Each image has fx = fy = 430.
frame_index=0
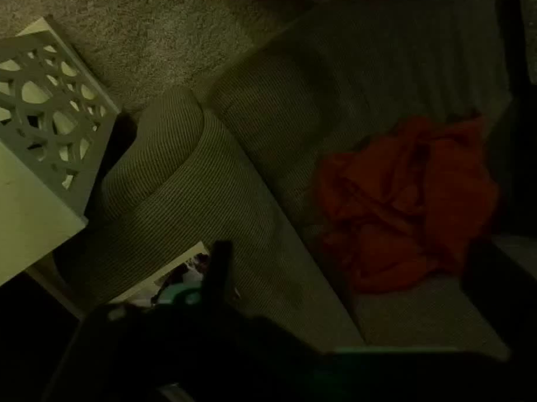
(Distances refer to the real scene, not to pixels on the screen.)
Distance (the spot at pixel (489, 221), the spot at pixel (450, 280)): 0.161 metres
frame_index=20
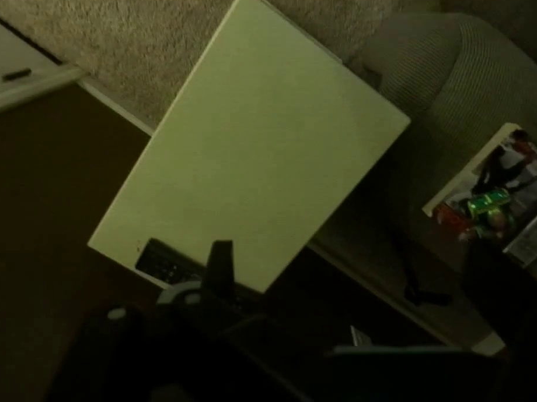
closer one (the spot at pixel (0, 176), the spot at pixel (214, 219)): the spot at pixel (214, 219)
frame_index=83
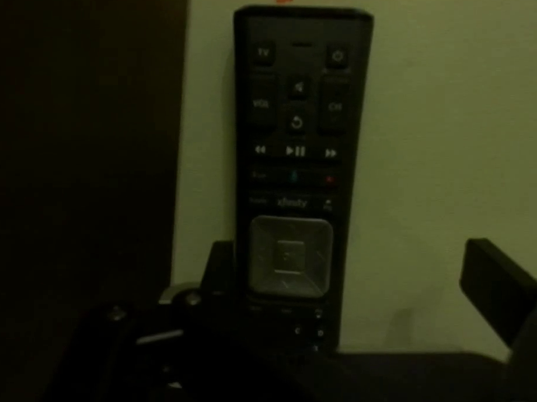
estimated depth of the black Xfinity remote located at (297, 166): 0.156 metres
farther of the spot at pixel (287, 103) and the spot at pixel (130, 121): the spot at pixel (130, 121)
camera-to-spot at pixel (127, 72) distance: 0.184 metres
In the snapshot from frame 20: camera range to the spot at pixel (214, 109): 0.547 metres
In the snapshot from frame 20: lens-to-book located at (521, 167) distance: 0.603 metres
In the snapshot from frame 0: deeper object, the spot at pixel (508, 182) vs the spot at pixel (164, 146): the spot at pixel (508, 182)
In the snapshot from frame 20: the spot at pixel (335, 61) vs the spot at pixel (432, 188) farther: the spot at pixel (432, 188)
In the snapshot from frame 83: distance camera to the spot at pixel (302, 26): 0.143 metres
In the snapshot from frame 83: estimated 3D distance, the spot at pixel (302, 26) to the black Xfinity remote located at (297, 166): 0.047 metres
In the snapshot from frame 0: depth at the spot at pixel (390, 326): 0.964 metres
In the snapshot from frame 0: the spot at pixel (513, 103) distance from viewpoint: 0.995 metres
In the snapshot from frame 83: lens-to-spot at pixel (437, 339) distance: 0.196 metres
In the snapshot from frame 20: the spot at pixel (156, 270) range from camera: 0.617 metres
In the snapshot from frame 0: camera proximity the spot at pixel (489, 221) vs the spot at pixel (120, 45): the spot at pixel (489, 221)
